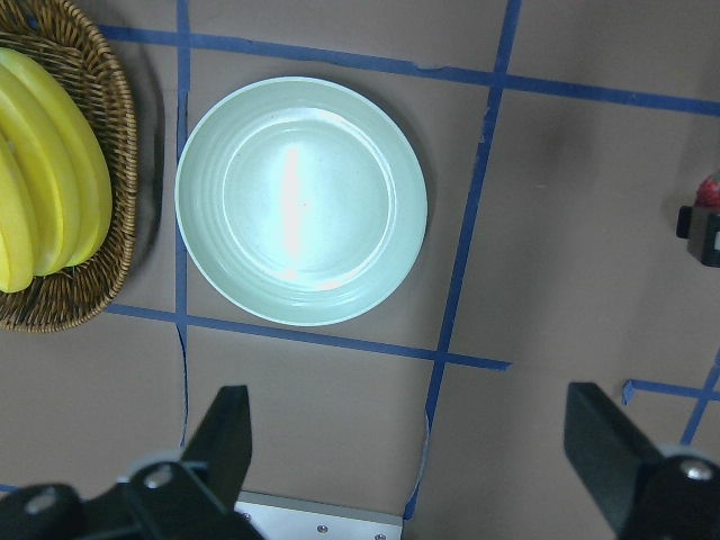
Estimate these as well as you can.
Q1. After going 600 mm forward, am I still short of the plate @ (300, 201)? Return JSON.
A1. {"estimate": false}

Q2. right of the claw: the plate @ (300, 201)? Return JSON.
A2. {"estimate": false}

